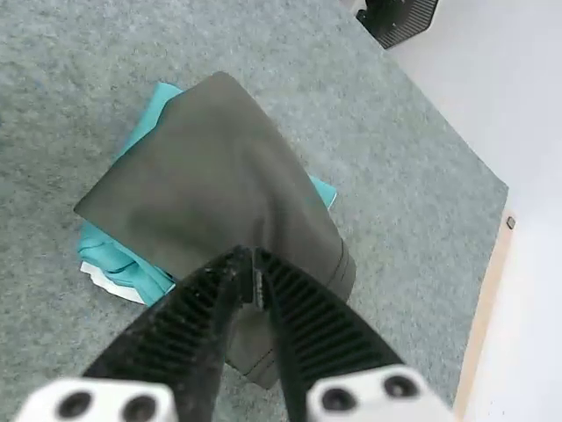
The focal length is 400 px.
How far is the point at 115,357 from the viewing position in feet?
0.279

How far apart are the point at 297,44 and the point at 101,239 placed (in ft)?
0.816

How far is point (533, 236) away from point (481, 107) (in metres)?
0.243

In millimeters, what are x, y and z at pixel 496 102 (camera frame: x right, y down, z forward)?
(350, -167, 638)

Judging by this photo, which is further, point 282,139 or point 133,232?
point 282,139

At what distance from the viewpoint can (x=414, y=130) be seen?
1.445 feet

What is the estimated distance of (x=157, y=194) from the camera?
0.222m

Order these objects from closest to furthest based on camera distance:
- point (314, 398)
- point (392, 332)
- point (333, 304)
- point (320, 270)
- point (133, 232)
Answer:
point (314, 398) < point (333, 304) < point (133, 232) < point (320, 270) < point (392, 332)

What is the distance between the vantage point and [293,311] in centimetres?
10.3

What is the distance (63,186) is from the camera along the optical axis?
25.9 centimetres

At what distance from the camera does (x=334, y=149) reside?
380 millimetres

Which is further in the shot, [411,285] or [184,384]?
[411,285]

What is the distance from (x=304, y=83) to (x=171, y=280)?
0.221 metres

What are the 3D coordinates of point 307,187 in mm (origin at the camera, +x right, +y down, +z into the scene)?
(22, -14, 284)

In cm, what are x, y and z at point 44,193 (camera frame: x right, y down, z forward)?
(-14.7, -0.8, 25.3)

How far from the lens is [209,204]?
9.28 inches

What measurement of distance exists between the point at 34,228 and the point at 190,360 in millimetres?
210

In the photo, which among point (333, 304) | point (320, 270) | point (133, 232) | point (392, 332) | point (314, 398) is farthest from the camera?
point (392, 332)

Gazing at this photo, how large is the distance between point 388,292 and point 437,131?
0.197m

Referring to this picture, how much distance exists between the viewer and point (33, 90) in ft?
0.836

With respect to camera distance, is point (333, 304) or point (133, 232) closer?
point (333, 304)

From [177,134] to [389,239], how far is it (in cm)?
25.6

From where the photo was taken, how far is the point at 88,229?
0.225 meters
